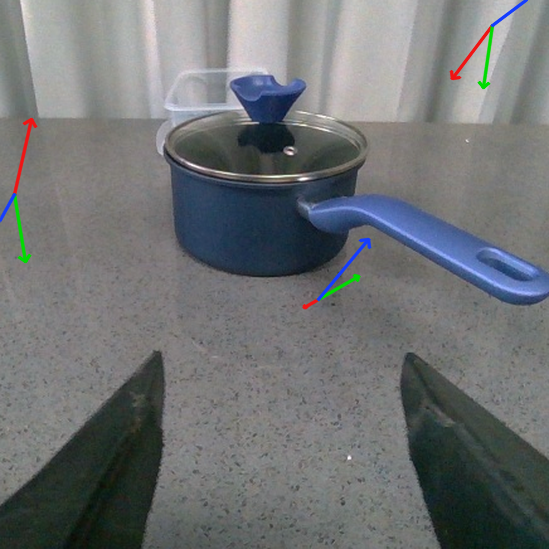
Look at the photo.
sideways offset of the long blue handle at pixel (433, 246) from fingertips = right by 9.9 centimeters
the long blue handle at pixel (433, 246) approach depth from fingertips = 15.7 centimeters
